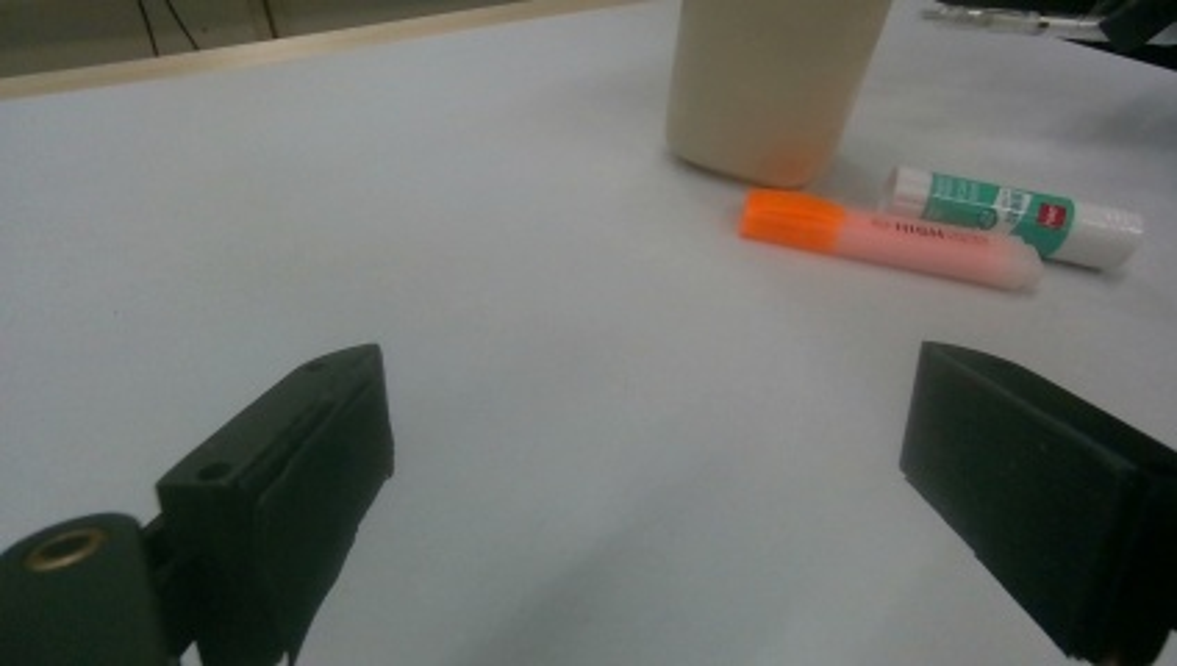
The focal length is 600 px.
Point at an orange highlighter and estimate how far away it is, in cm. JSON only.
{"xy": [789, 217], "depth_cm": 25.2}
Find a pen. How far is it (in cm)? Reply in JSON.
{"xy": [1089, 31], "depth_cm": 32.3}
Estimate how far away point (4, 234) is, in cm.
23.5
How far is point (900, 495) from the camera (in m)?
0.17
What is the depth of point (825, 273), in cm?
24.7
